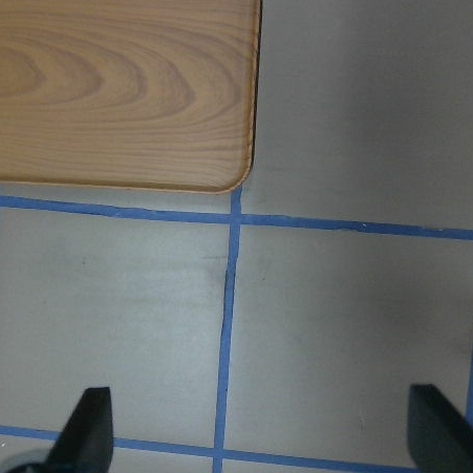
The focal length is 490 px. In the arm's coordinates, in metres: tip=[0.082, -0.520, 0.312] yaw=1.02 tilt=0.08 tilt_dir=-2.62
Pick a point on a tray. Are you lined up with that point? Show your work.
Tray: at (84, 77)
Spot straight below the gripper: (255, 260)
Error right in the picture: about -0.164 m
Error up in the picture: about 0.179 m
Picture right, in the arm's axes = (cos(yaw), sin(yaw)) = (cos(1.02), sin(1.02)) = (0.523, 0.852)
Picture up, in the arm's axes = (-sin(yaw), cos(yaw)) = (-0.852, 0.523)
Move = error right * picture right + error up * picture up = -0.164 * (0.523, 0.852) + 0.179 * (-0.852, 0.523) = (-0.238, -0.046) m
New position = tip + move = (0.082, -0.520) + (-0.238, -0.046) = (-0.156, -0.566) m
Distance to move = sqrt((-0.238)^2 + (-0.046)^2) = 0.242 m
Lined up (within 0.02 m)? 0.242 >= 0.02, so no
